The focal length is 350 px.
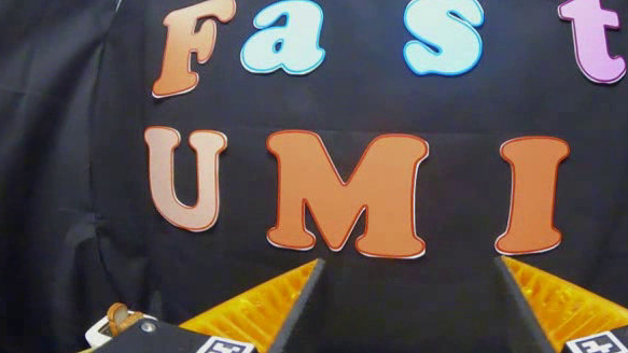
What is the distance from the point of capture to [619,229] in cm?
57.4

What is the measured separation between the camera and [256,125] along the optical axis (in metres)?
0.81

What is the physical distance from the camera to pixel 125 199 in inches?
38.58

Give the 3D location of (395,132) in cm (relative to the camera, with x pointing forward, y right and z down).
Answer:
(71.4, 16.9, -10.3)

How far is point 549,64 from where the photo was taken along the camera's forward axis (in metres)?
0.61

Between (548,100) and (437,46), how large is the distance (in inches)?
11.22

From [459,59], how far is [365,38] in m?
0.22

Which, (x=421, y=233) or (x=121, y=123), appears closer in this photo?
(x=421, y=233)

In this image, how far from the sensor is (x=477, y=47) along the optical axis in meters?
0.66

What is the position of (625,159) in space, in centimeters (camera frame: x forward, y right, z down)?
(56.2, 67.9, -0.9)

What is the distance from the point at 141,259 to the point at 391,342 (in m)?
0.77

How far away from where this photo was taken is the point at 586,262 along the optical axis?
0.60 meters

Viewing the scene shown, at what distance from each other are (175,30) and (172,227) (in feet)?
2.08

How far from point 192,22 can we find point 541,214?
1.07m

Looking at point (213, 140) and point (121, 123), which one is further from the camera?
point (121, 123)

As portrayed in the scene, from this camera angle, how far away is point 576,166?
0.60 meters

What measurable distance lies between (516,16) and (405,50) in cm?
28.5

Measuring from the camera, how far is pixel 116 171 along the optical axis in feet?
3.21

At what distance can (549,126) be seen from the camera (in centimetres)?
61.6

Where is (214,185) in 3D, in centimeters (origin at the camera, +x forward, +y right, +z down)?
(85.7, -24.7, 3.3)

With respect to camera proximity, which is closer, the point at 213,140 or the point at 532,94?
the point at 532,94
